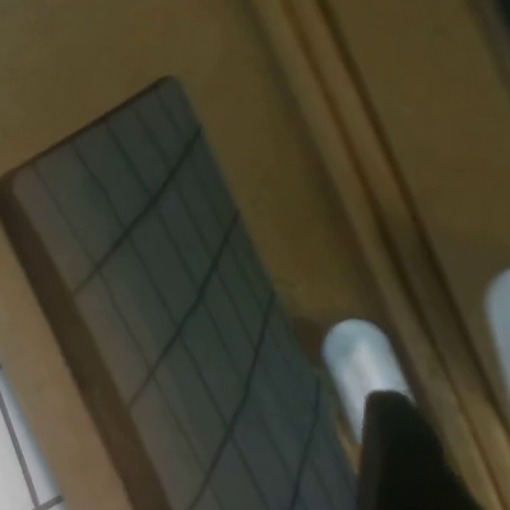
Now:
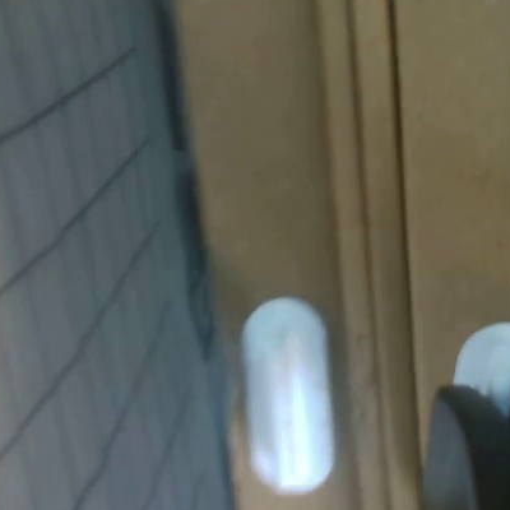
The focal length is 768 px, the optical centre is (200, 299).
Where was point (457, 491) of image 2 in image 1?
on the gripper
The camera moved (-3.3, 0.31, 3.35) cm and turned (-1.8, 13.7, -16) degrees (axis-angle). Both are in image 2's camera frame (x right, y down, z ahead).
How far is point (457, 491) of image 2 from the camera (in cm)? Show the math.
Same point in image 1: it moves with the camera, so can't triangulate
Depth ≈ 10.2 cm
